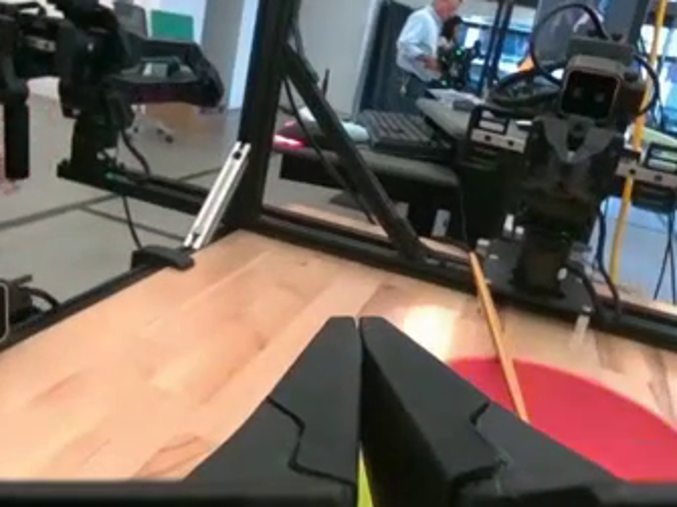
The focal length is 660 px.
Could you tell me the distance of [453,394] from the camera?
0.259ft

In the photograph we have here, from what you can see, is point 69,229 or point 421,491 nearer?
point 421,491

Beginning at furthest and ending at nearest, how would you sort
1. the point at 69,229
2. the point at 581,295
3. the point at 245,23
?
the point at 245,23 > the point at 69,229 > the point at 581,295

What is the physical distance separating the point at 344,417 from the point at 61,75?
0.80 m

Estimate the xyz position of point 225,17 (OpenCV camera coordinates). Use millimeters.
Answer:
(-990, -2063, 5617)

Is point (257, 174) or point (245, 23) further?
point (245, 23)

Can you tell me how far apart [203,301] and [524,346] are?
0.31 m

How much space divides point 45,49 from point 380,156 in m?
0.57

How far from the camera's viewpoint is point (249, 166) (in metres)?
0.80

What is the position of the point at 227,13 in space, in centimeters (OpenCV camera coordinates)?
(-97.2, -209.7, 561.5)

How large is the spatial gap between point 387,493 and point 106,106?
839mm

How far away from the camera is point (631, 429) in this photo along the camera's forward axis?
401 mm

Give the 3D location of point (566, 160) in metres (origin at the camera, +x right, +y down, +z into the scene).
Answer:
(0.189, -0.078, 0.555)

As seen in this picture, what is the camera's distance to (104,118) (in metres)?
0.84

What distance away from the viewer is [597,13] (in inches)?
44.79

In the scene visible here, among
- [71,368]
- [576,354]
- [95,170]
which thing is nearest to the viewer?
[71,368]

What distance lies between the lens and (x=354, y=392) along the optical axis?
7.8cm

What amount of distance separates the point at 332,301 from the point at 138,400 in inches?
10.35

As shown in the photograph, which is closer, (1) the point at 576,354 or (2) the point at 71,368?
(2) the point at 71,368

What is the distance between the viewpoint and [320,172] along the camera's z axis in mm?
1079

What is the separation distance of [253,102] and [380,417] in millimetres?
725

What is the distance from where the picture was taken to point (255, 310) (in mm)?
601

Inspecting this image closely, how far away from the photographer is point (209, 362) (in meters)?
0.49
